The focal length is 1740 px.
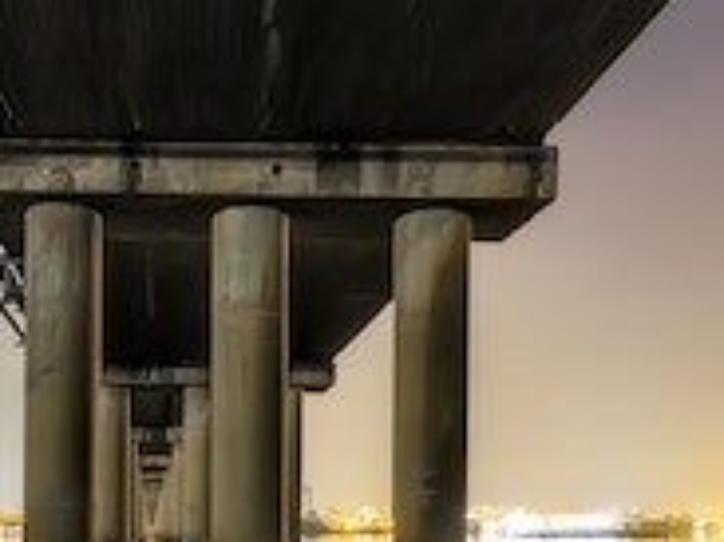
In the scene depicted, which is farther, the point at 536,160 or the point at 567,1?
the point at 536,160

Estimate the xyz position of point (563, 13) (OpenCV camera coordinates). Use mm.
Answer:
(1957, -2511, 17091)

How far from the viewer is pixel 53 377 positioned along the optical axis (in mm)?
22924

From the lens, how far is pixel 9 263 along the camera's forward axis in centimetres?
3679

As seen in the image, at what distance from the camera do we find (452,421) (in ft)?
77.0

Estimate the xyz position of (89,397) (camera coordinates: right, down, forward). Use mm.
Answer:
(-3670, 1698, 23157)

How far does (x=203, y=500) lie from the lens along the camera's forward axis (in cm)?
5018

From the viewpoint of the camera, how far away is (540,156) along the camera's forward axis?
23591 mm

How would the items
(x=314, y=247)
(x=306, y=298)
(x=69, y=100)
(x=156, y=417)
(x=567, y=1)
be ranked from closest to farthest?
(x=567, y=1) < (x=69, y=100) < (x=314, y=247) < (x=306, y=298) < (x=156, y=417)

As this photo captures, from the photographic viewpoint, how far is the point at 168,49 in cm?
1865

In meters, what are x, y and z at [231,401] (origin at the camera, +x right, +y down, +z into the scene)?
(-1.80, 1.79, 23.73)

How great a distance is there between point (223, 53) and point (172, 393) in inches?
1602

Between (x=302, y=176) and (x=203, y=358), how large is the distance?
94.9ft

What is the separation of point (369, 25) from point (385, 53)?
112 cm

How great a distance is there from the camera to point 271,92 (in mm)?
20612

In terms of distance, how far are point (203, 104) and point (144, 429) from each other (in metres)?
54.7

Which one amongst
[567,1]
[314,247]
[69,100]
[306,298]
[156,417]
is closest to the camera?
[567,1]

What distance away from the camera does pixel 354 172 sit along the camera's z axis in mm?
23310

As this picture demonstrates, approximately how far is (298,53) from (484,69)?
7.15ft

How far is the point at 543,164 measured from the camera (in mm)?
23627

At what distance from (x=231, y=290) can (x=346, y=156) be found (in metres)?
2.58

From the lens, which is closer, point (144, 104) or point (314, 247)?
point (144, 104)

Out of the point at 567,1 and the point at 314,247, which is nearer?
the point at 567,1
